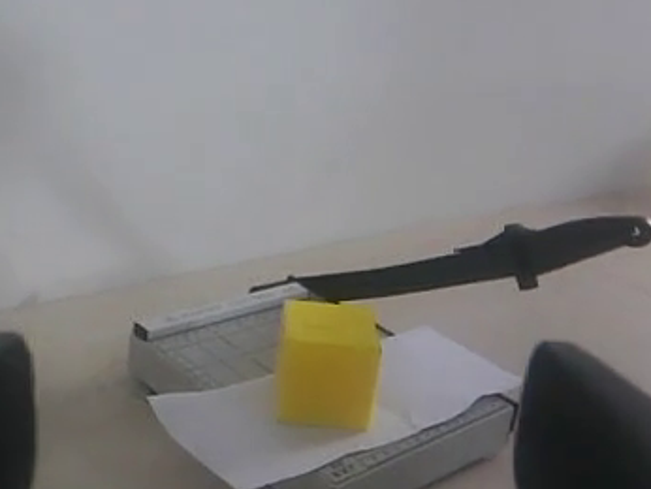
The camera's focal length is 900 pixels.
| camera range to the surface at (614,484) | 97 millimetres. |
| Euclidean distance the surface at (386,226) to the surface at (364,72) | 206 millimetres. |
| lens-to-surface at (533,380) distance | 118 millimetres. |
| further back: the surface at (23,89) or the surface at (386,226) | The surface at (386,226). |
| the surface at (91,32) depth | 708 millimetres. |
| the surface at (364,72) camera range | 924 millimetres. |
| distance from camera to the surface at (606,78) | 1219 millimetres. |
